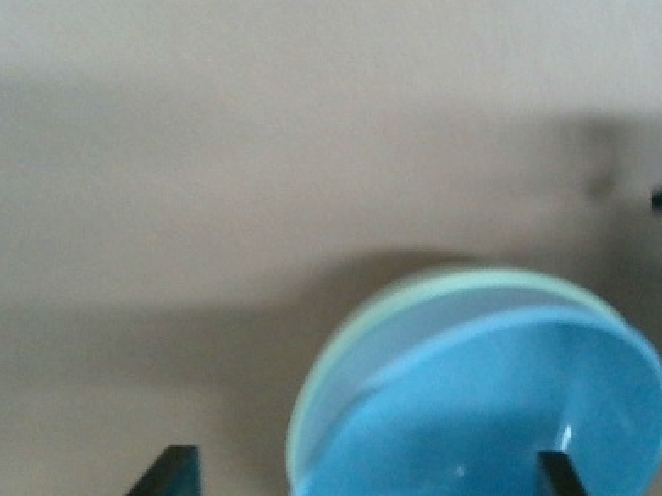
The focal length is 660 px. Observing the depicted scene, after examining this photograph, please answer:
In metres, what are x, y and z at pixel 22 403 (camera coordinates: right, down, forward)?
(-0.120, 0.061, 0.272)

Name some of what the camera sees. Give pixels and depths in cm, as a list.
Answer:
- blue bowl (479, 466): 24.8 cm
- green bowl (368, 332): 19.9 cm

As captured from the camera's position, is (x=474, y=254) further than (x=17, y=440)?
No

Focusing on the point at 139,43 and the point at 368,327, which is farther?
the point at 139,43

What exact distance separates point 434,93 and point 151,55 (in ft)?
0.327

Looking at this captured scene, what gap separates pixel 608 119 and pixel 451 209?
70 millimetres

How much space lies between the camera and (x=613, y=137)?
244mm

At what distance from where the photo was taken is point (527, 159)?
24.6cm

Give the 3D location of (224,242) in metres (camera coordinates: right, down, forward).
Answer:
(-0.039, -0.002, 0.254)

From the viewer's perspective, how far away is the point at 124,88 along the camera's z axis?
0.236 metres

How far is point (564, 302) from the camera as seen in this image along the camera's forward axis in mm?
182

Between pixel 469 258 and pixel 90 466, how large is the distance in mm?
177

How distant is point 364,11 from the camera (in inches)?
9.02

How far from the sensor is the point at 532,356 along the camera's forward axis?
234mm

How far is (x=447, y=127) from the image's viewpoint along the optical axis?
0.242 meters

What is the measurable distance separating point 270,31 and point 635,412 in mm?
180

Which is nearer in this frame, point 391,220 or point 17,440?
point 391,220

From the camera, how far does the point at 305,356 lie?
10.57 inches
